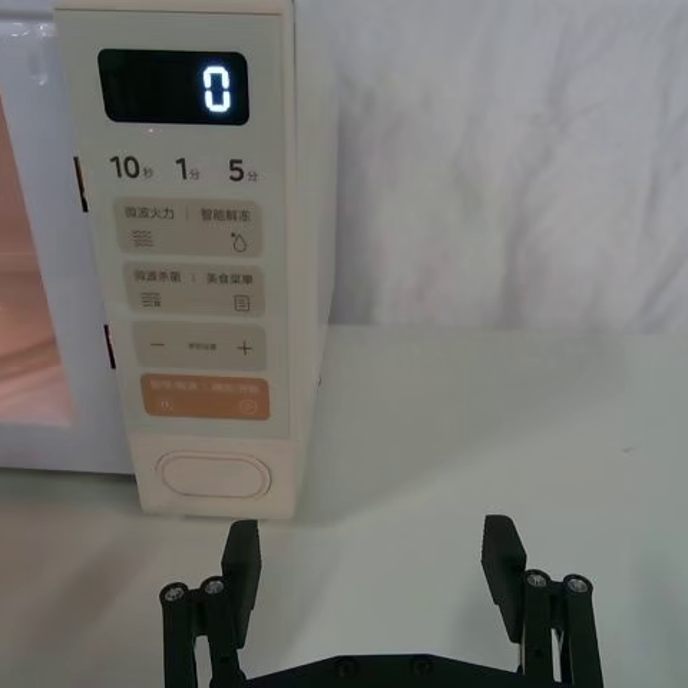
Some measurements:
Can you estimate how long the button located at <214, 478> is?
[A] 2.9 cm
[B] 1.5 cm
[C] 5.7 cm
C
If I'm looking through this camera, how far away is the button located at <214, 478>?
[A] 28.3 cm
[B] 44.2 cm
A
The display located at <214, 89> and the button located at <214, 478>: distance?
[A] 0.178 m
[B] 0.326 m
A
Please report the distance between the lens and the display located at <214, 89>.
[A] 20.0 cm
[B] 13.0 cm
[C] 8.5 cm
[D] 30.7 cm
A
